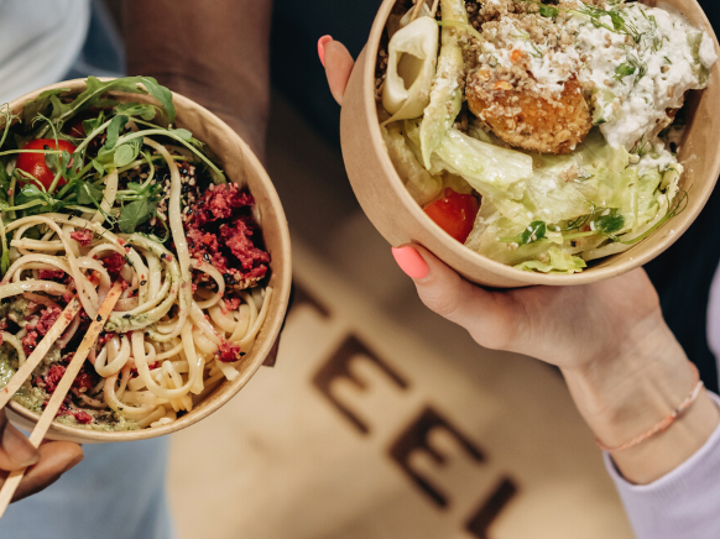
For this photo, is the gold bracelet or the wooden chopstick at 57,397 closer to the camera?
The wooden chopstick

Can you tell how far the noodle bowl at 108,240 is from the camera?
~15.2 in

